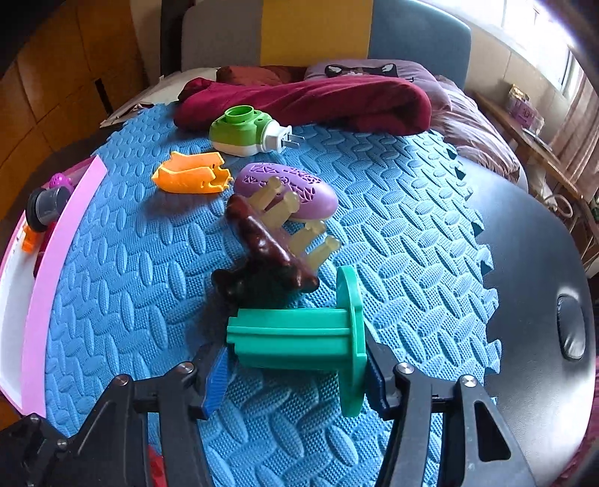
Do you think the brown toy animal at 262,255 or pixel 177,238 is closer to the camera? Looks like the brown toy animal at 262,255.
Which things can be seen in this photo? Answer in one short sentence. There is a green flanged piece between black gripper jaws, a brown toy, a purple egg-shaped object, an orange object, a green and white plug-in device, a blue mat, a pink-edged tray and a bed with pillows.
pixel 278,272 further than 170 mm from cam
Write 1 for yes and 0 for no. 0
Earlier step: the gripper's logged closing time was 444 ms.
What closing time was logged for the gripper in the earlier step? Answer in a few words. 444 ms
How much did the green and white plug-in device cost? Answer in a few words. Can't tell from the photo.
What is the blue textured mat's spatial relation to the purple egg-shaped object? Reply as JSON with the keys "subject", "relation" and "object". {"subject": "blue textured mat", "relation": "under", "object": "purple egg-shaped object"}
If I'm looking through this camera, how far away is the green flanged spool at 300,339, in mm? Approximately 92 mm.
